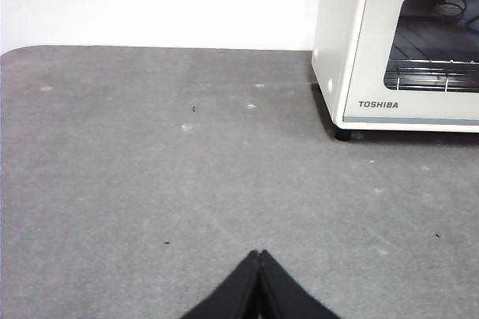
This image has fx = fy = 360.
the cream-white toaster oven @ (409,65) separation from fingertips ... 30.5 centimetres
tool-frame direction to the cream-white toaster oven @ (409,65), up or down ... up
